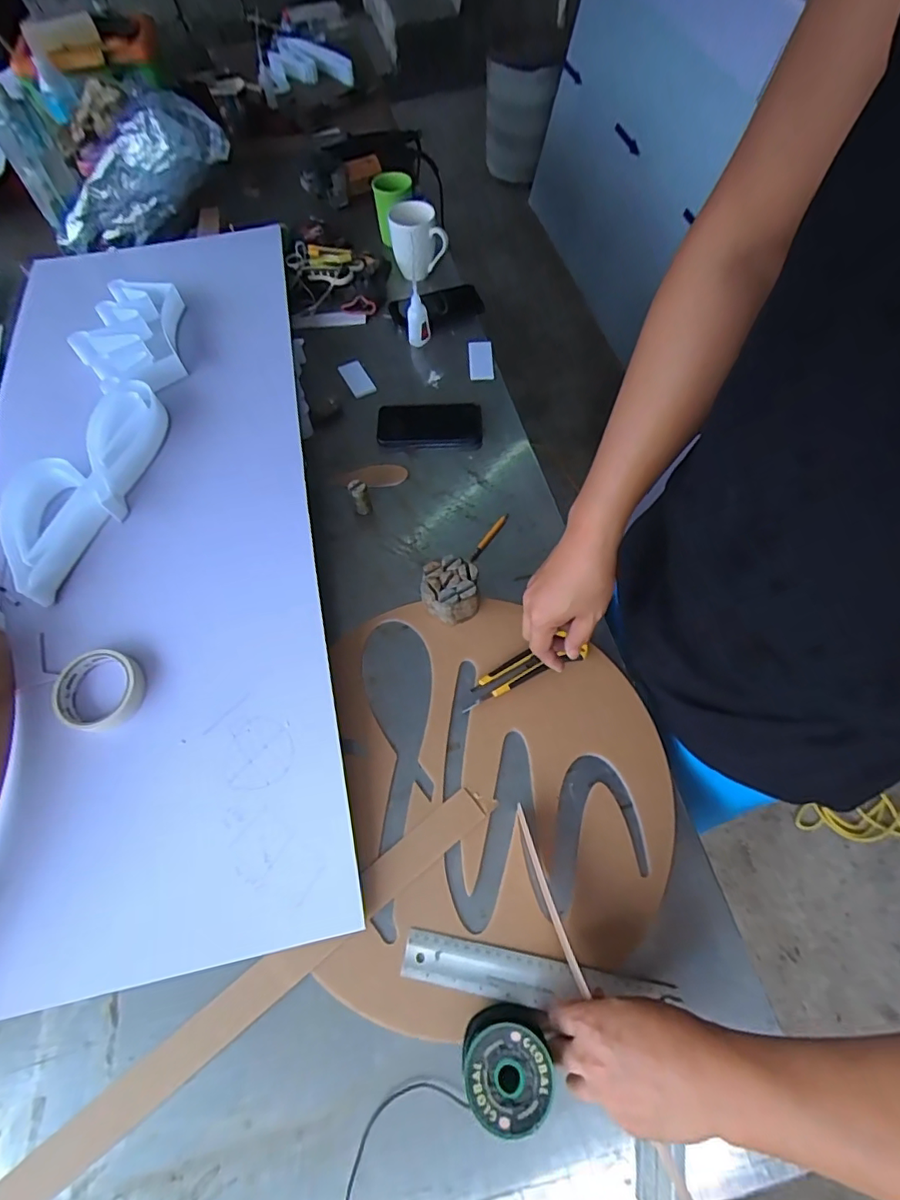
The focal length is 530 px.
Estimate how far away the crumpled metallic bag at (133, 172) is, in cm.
97.3
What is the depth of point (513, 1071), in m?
0.41
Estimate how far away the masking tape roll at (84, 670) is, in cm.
58.8
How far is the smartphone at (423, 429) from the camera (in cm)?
82.4
